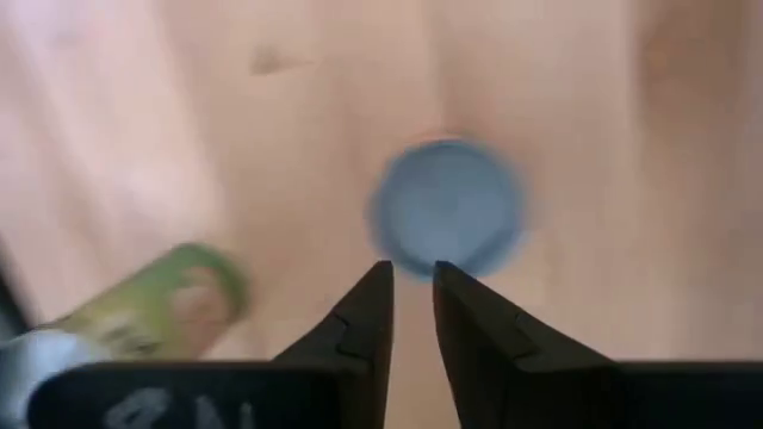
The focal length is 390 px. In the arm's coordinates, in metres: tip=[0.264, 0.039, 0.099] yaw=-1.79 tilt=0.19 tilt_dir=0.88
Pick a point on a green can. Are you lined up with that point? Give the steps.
Green can: at (165, 314)
Going straight down, the gripper lands at: (433, 193)
Gap right in the picture: about -0.134 m
Gap up in the picture: about -0.057 m
Picture right, in the arm's axes = (cos(yaw), sin(yaw)) = (cos(-1.79), sin(-1.79)) = (-0.217, -0.976)
Picture up, in the arm's axes = (-sin(yaw), cos(yaw)) = (0.976, -0.217)
Move = gap right * picture right + gap up * picture up = -0.134 * (-0.217, -0.976) + (-0.057) * (0.976, -0.217) = (-0.027, 0.143) m
New position = tip + move = (0.264, 0.039) + (-0.027, 0.143) = (0.237, 0.182) m
Distance to move = sqrt((-0.027)^2 + 0.143^2) = 0.146 m
Lined up (within 0.02 m)? 0.146 >= 0.02, so no
